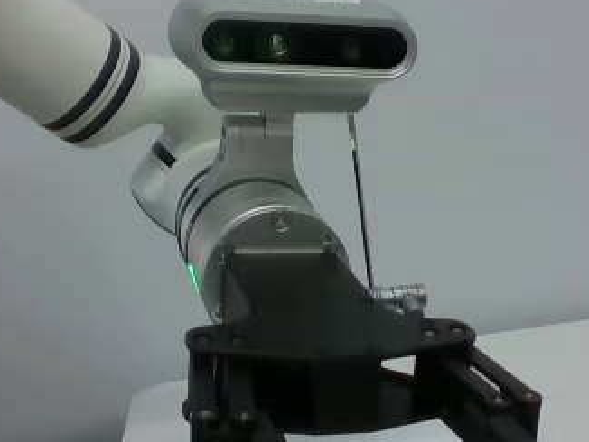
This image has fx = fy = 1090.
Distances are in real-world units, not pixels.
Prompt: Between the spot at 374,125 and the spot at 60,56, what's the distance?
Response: Close to 340mm.

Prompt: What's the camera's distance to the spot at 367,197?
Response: Roughly 807mm from the viewpoint.

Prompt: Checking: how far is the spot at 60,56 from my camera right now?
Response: Depth: 501mm.

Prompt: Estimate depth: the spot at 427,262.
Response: Roughly 823mm from the viewpoint.

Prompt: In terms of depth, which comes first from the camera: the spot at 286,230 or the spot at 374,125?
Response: The spot at 286,230 is closest.

